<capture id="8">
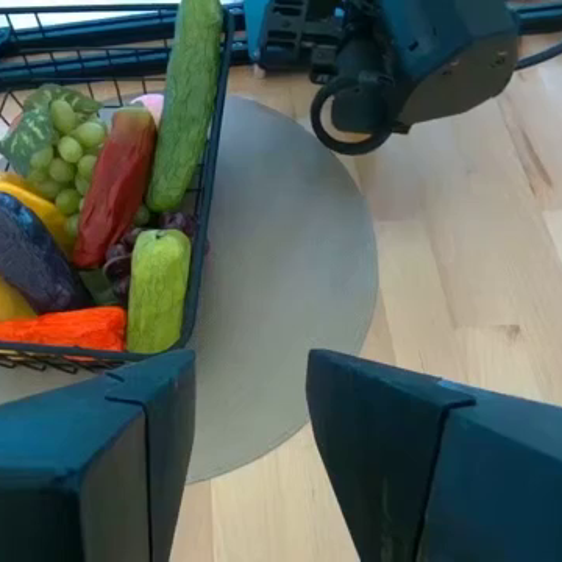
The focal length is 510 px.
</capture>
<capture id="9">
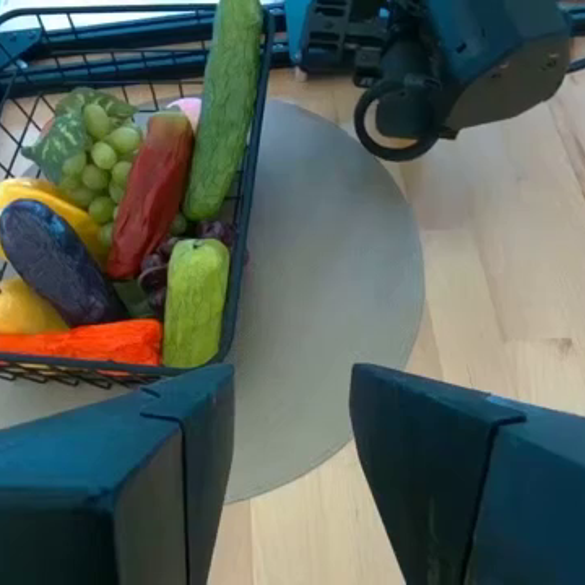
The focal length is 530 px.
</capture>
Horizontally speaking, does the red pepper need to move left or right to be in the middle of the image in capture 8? right
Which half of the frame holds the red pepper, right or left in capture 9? left
